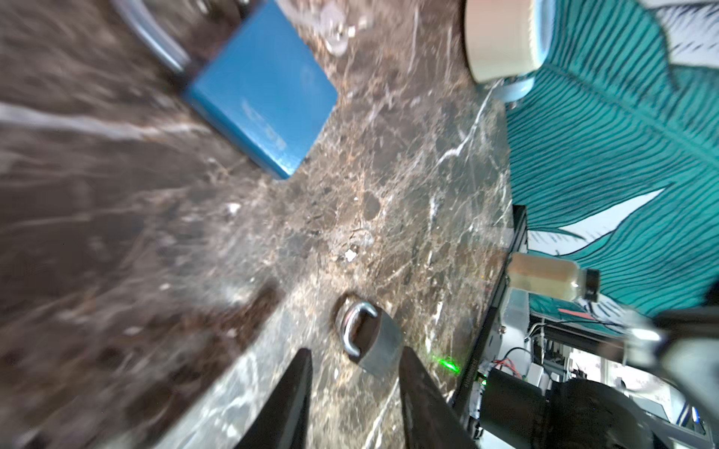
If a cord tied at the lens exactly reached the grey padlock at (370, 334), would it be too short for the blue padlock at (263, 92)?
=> no
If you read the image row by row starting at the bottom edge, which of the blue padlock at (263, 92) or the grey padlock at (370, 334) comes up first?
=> the grey padlock
